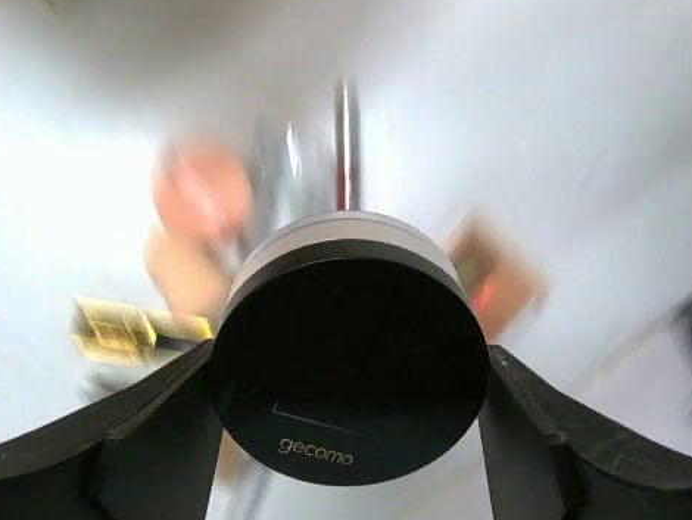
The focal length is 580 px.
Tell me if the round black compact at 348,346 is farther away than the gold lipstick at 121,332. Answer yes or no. no
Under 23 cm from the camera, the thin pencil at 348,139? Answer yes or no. no
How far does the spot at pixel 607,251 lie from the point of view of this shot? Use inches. 14.3 in
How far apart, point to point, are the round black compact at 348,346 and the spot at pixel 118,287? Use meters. 0.258 m
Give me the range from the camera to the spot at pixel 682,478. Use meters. 0.060 m
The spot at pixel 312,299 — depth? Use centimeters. 12.6 cm
